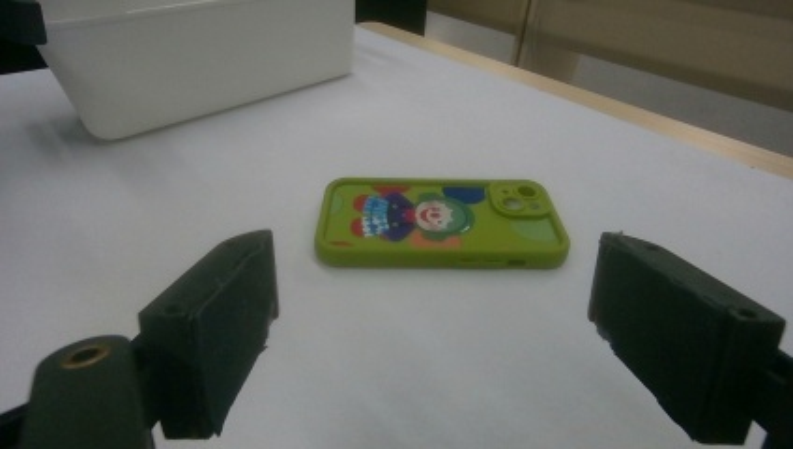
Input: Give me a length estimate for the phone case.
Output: Probably 5.8 inches.
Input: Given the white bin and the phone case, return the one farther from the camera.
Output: The white bin is further.
